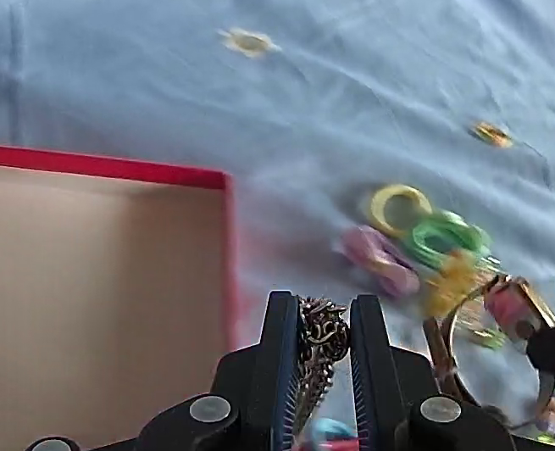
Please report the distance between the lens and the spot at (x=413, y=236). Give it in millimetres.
~319 millimetres.

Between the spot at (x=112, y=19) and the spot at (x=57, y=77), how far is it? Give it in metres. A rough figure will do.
~0.09 metres.

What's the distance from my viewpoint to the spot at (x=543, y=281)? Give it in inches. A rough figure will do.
~13 inches.

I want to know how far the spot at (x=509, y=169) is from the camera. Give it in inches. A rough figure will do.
~15 inches.

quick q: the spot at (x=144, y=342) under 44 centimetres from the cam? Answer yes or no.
Yes.

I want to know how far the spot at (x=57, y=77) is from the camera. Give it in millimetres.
~357 millimetres.

